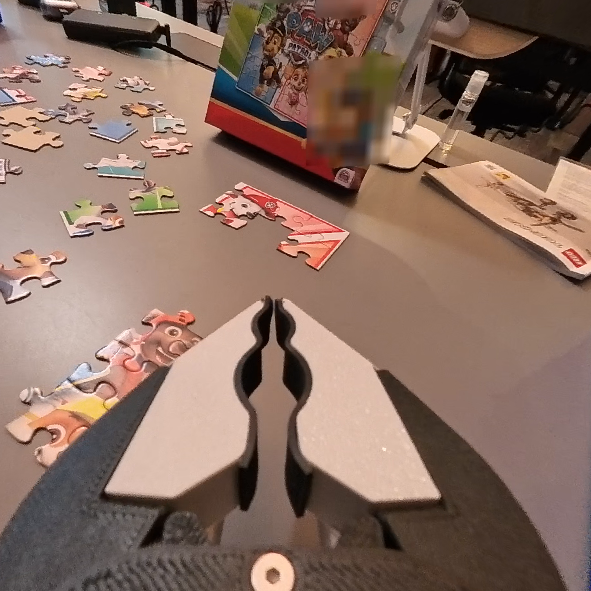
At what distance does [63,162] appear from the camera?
0.318 metres

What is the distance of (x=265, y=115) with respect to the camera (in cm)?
37.2

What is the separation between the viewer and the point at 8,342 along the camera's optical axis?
0.603 feet

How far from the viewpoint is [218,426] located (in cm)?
7.4

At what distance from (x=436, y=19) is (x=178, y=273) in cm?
30.5

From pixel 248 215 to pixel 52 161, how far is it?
0.597ft

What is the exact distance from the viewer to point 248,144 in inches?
16.43

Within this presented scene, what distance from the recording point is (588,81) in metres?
1.481

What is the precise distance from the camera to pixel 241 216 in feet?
1.034

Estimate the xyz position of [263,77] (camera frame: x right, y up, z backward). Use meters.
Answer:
(-0.034, 0.207, -0.365)

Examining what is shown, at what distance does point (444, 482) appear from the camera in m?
0.065

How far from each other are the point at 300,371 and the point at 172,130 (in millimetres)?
392

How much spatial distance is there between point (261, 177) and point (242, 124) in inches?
2.46

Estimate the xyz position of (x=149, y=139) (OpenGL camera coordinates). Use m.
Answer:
(-0.156, 0.162, -0.383)

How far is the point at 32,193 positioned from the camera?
0.278 meters

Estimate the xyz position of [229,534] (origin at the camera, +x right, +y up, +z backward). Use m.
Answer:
(-0.029, -0.104, -0.142)

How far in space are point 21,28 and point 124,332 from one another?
612 millimetres
